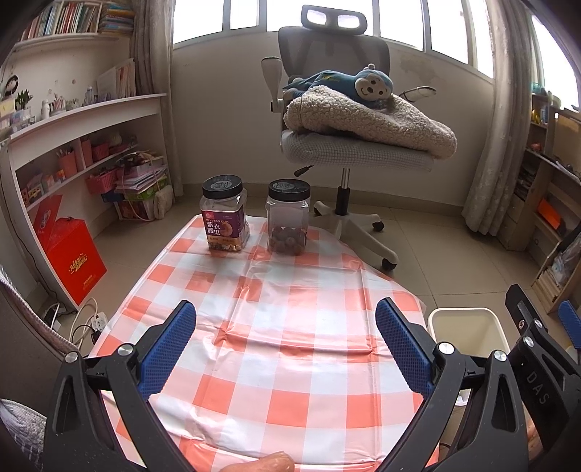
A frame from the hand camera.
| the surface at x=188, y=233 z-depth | 24 inches |
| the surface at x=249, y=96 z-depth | 43 inches |
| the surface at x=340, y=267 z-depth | 20 inches |
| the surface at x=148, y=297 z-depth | 16 inches |
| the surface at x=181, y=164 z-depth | 53 inches |
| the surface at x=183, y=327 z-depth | 4 inches |
